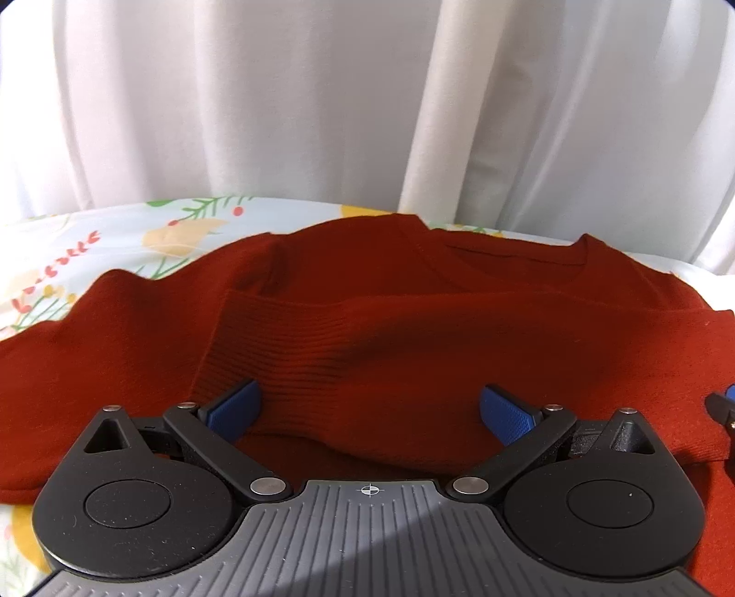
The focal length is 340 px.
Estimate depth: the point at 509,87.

24.2 cm

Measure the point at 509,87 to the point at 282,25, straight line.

19.8 cm

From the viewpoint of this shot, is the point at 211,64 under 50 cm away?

yes

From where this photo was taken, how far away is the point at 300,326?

15.9 cm

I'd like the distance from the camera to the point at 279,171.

28.5 cm

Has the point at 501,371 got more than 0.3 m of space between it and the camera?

no

